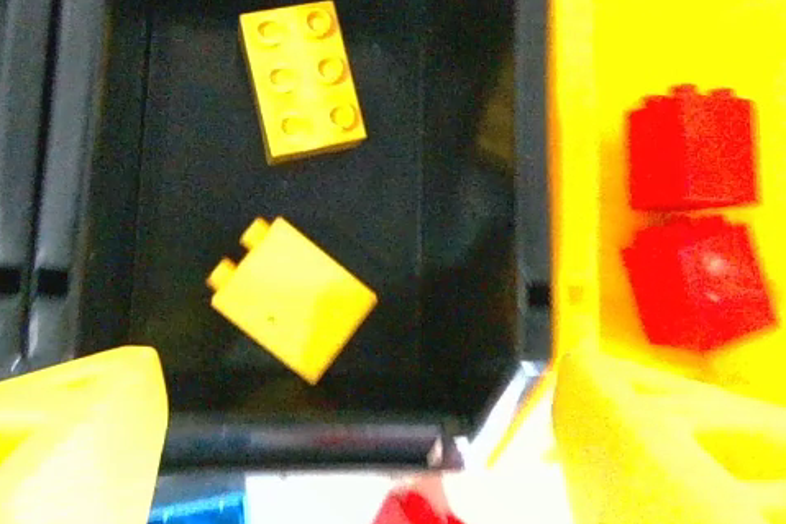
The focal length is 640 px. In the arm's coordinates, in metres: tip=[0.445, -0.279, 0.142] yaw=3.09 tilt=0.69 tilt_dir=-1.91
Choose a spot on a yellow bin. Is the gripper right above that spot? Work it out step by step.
Yellow bin: at (783, 7)
Where the gripper would land: (285, 330)
Offset right in the picture ≈ 0.174 m
Offset up in the picture ≈ 0.112 m
Picture right, in the arm's axes = (cos(yaw), sin(yaw)) = (cos(3.09), sin(3.09)) = (-0.999, 0.052)
Picture up, in the arm's axes = (-sin(yaw), cos(yaw)) = (-0.052, -0.999)
Move = offset right × picture right + offset up × picture up = 0.174 × (-0.999, 0.052) + 0.112 × (-0.052, -0.999) = (-0.180, -0.103) m
Goal = tip + move = (0.445, -0.279) + (-0.180, -0.103) = (0.265, -0.382) m
Length of the move = √((-0.180)² + (-0.103)²) = 0.207 m
Lined up (within 0.02 m)? 0.207 ≥ 0.02, so no
